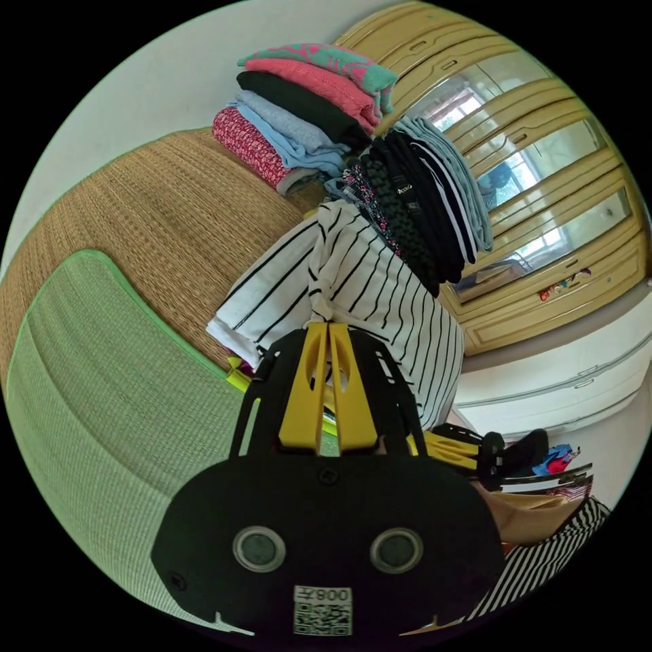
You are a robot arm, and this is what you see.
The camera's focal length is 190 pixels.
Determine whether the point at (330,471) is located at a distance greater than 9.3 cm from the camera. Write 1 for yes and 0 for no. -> 0
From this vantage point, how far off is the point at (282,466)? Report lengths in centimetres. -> I'd estimate 4.9 cm.
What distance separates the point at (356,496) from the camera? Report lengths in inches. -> The depth is 1.6 in.
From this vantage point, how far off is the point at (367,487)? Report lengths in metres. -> It's roughly 0.044 m from the lens.
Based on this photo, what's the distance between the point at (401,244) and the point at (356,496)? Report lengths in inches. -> approx 17.5 in
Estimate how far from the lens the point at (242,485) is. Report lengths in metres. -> About 0.043 m.
